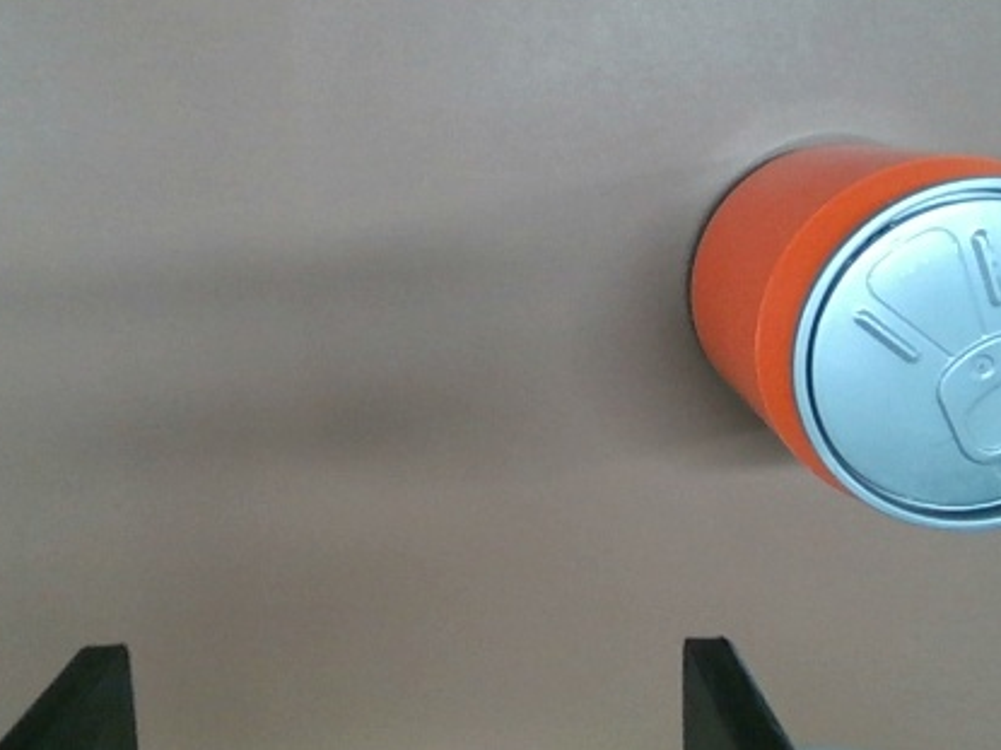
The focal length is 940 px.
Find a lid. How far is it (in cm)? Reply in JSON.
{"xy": [978, 360], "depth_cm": 42.2}
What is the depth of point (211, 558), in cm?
68.3
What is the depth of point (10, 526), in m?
0.686
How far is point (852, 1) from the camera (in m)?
0.585
